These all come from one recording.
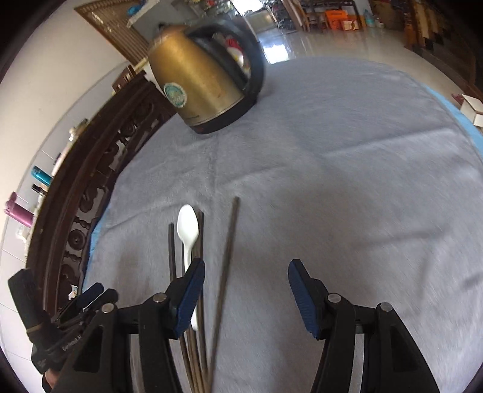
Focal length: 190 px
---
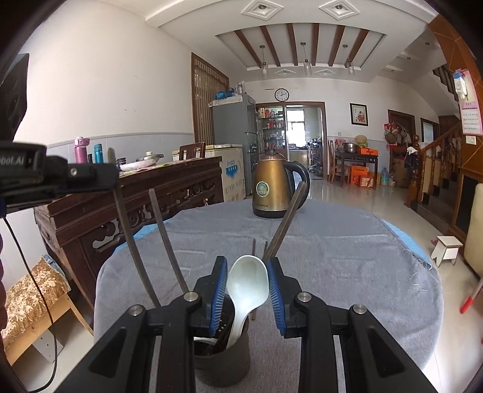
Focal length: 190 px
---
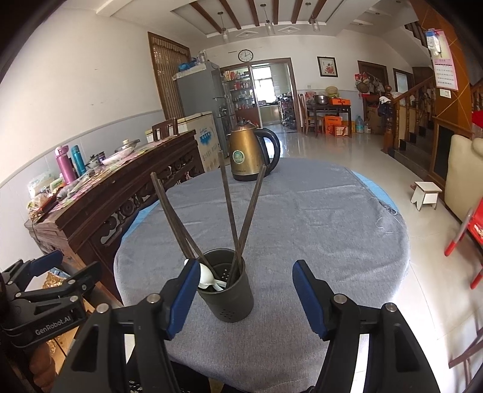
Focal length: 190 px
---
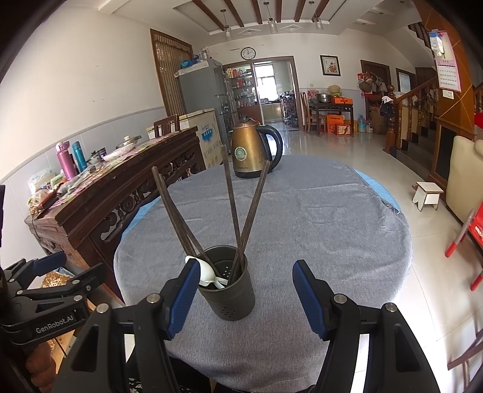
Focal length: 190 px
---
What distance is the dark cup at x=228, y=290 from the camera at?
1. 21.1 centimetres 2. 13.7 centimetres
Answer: 1
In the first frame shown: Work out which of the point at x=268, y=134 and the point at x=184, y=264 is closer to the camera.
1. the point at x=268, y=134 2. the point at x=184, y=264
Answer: 2
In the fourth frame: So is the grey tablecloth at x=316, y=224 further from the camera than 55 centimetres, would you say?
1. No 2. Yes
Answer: 1
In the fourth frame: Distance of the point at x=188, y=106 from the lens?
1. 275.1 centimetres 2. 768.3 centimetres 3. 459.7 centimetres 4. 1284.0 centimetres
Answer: 1
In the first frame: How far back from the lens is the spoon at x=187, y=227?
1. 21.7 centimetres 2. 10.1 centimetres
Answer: 1
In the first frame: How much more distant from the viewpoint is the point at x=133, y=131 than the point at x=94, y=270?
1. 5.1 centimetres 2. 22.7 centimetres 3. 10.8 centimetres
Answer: 2
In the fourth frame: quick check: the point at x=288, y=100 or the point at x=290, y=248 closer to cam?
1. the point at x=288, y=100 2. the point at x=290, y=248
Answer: 2
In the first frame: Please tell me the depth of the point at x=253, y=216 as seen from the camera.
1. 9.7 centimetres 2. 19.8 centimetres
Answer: 2
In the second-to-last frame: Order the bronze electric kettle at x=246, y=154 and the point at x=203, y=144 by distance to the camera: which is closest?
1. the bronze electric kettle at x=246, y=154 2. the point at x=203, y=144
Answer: 1
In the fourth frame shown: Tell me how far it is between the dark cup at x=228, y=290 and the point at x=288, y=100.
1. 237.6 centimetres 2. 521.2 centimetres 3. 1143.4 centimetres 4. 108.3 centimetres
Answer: 2
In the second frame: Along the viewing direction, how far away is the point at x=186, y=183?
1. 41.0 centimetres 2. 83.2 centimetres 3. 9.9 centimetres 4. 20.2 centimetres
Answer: 2
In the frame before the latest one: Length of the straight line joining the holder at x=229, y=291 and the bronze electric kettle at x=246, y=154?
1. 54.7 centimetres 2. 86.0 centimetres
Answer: 1
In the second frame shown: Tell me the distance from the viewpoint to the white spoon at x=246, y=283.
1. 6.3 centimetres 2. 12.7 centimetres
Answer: 2
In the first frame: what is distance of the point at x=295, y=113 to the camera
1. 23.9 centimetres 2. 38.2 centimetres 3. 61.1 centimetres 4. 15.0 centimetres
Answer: 1
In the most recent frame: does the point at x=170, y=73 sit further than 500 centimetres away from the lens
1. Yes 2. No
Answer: 2
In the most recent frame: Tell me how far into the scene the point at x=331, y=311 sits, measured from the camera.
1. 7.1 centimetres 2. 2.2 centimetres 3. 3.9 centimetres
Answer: 1
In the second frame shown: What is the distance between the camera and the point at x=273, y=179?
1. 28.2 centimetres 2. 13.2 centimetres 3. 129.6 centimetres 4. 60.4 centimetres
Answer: 4
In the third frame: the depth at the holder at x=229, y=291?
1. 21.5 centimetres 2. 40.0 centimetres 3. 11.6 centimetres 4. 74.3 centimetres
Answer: 1
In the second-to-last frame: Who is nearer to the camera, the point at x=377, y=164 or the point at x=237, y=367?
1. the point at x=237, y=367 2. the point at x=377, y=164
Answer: 1
